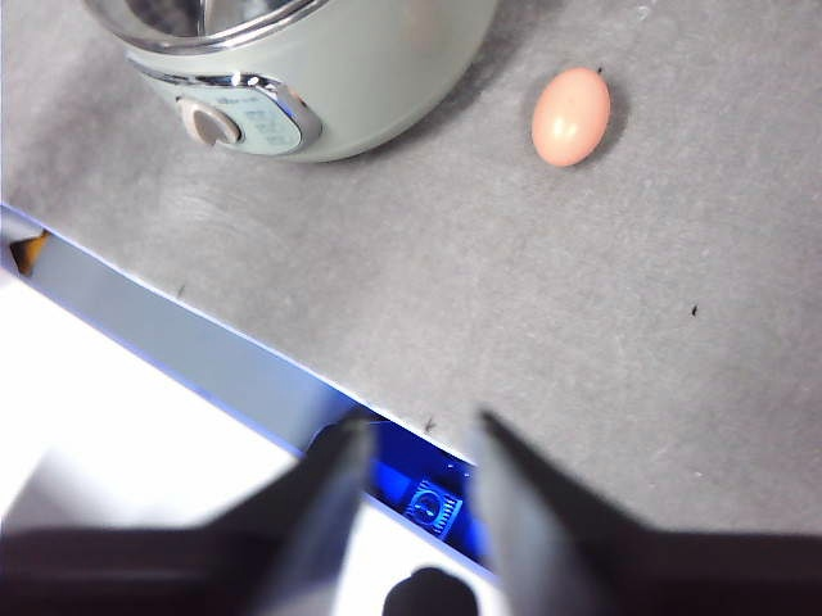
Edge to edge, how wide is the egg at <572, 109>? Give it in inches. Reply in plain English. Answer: The width of the egg at <572, 109> is 1.7 in.
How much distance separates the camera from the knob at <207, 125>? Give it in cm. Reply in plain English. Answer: The camera is separated from the knob at <207, 125> by 34.2 cm.
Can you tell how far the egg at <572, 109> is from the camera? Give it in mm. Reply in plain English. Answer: Looking through the camera, the egg at <572, 109> is about 331 mm away.
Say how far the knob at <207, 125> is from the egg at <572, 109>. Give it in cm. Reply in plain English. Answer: Measured in 3D, the distance from the knob at <207, 125> to the egg at <572, 109> is 21.2 cm.
